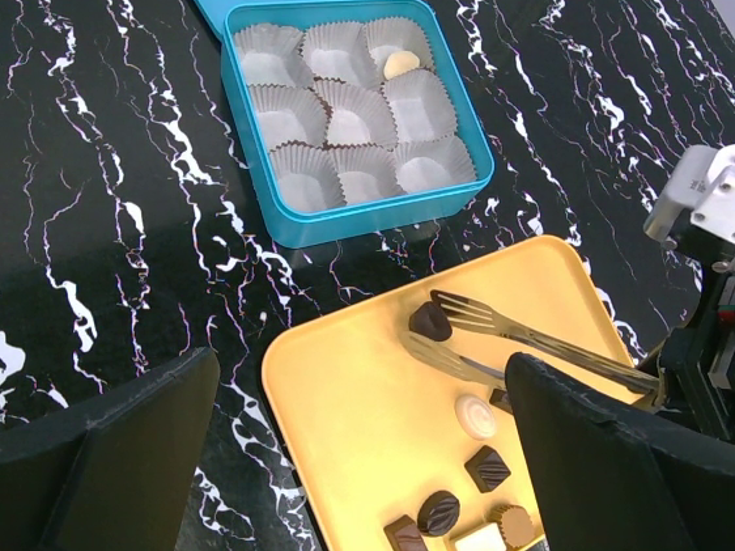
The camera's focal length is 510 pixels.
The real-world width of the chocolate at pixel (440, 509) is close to 2.6 centimeters.
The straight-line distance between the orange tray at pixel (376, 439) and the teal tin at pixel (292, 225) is 16.9 centimeters.
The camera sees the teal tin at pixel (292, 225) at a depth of 36.6 centimeters.
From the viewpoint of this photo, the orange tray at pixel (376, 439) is 38.3 centimeters away.
